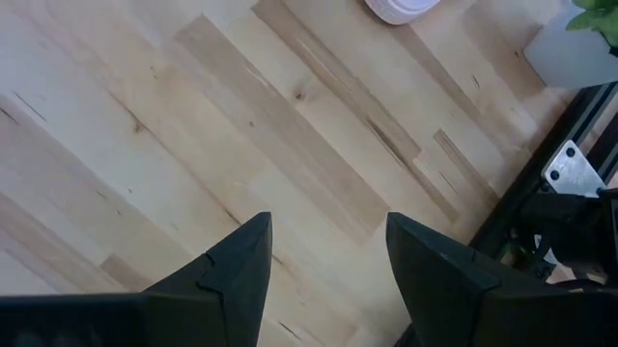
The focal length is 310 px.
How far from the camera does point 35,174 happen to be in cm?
20.4

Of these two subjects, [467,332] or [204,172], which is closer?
[467,332]

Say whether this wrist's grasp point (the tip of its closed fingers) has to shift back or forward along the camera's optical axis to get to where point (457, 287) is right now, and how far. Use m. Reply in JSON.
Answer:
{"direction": "back", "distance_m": 0.044}

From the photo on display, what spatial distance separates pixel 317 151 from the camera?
0.858 feet

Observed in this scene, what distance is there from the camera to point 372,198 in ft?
0.910

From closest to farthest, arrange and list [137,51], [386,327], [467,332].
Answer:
[467,332]
[137,51]
[386,327]

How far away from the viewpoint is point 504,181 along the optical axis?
0.311m

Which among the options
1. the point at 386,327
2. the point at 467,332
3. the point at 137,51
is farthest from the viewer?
the point at 386,327

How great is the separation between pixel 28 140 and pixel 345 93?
0.228 meters

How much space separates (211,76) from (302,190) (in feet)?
0.369

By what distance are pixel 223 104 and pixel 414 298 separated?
0.199m

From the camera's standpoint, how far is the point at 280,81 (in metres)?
0.251

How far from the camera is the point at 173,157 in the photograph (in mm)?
229

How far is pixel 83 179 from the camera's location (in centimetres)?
21.2

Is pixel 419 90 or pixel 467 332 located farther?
pixel 419 90

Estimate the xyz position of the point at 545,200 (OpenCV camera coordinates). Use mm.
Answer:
(194, 22, 255)

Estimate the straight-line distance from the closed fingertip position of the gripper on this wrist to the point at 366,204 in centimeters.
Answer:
17.2

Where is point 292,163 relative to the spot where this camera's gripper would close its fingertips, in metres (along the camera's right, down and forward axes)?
(-0.024, -0.027, 0.146)

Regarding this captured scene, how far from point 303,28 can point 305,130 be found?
84 millimetres

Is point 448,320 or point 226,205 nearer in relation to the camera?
point 448,320

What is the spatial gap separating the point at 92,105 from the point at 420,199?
0.895 ft

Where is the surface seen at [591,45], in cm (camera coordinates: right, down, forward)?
(23.7, -10.7, 26.1)

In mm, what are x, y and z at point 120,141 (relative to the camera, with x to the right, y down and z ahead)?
(-131, -23, 218)

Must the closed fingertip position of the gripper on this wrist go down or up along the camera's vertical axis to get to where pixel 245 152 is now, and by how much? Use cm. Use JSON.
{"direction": "up", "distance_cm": 3.5}

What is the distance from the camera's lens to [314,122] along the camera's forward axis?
260 mm

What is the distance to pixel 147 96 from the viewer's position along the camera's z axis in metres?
0.223

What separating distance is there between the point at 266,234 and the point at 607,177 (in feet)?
1.271
